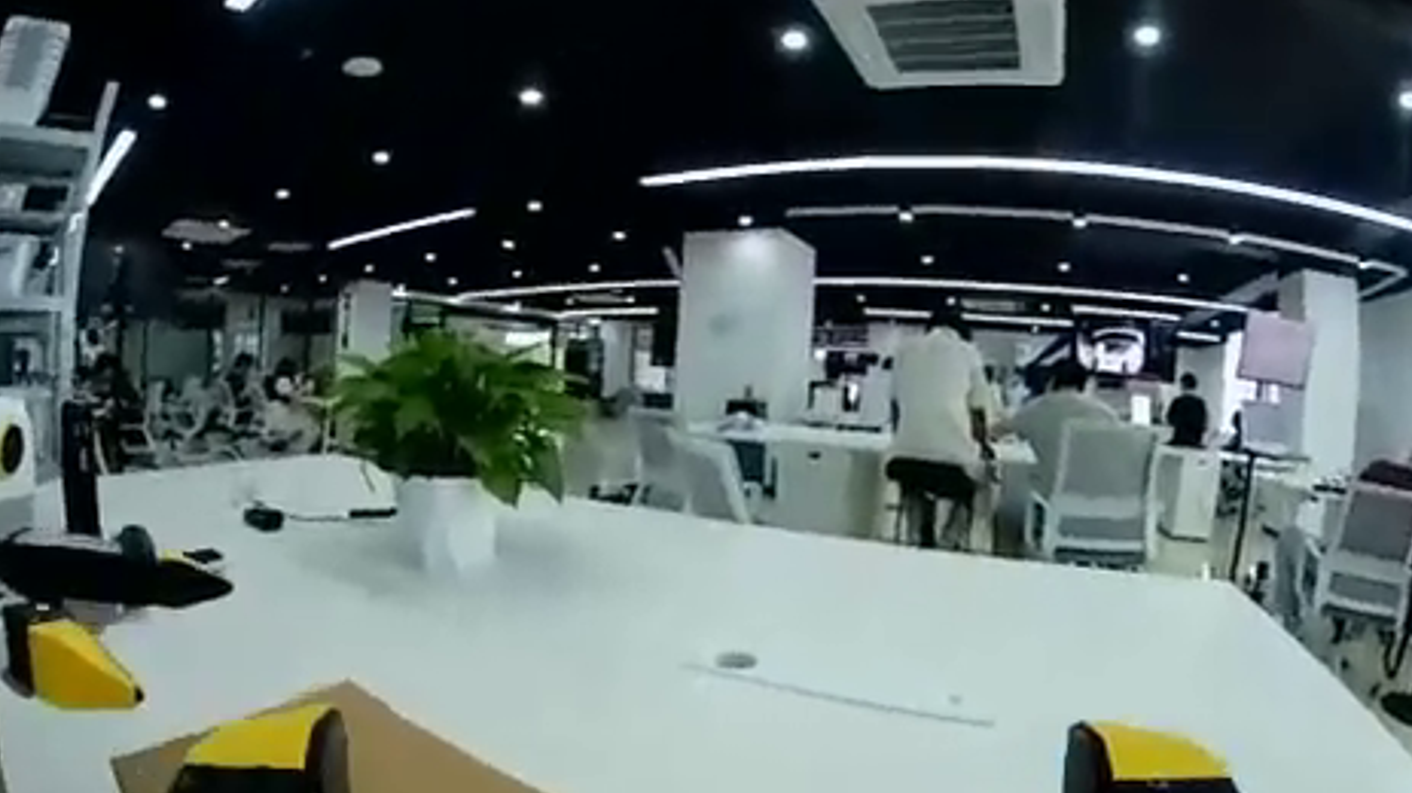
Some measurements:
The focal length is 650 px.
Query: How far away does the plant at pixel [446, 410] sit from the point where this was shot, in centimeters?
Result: I'd say 77.2cm.
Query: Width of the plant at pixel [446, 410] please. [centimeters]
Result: I'd estimate 17.8cm.
